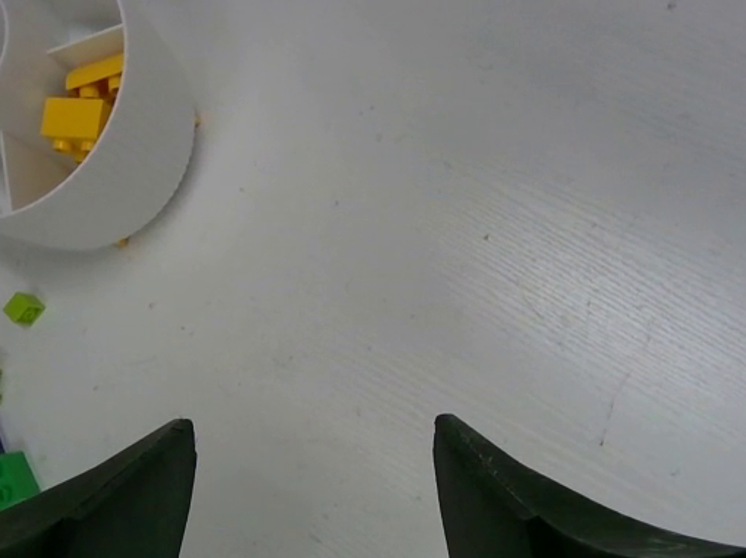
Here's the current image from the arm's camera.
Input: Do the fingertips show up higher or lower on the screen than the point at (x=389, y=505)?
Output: higher
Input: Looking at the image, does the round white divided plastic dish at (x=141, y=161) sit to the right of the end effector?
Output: no
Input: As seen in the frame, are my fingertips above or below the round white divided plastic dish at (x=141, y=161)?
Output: below
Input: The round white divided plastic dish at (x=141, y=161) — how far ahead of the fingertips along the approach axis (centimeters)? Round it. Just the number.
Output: 19
